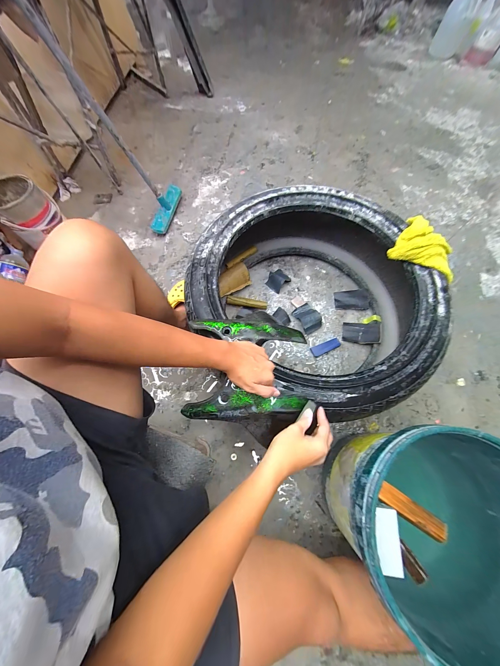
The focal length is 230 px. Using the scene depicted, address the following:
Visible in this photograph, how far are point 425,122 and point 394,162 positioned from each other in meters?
0.424

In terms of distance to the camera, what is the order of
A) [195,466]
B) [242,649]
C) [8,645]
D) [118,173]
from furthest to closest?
1. [118,173]
2. [195,466]
3. [242,649]
4. [8,645]

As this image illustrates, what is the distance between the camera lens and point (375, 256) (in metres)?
0.811

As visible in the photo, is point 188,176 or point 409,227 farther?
point 188,176

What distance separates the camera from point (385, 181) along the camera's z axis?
1.101m

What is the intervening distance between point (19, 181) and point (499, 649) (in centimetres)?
154.4

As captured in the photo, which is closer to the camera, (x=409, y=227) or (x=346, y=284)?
(x=409, y=227)

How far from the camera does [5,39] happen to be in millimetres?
590

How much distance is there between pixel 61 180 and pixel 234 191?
763 mm

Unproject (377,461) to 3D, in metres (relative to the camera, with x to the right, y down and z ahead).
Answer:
(0.209, 0.210, 0.373)

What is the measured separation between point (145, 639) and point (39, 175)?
138.3cm

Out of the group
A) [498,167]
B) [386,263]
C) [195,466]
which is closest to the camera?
[195,466]

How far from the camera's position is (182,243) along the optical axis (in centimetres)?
91.8

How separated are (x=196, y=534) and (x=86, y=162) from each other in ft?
4.492

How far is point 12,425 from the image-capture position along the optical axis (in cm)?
17.9

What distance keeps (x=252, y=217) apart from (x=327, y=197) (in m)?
0.240

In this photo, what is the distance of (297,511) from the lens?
23.43 inches

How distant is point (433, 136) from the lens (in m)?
1.243

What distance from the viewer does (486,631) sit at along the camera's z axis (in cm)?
35.4

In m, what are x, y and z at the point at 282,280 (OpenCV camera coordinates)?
(0.116, -0.186, 0.814)

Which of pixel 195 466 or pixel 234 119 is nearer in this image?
pixel 195 466

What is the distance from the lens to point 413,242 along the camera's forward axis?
22.90 inches

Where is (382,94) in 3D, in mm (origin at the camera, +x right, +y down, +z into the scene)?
(843, -1513, 1450)
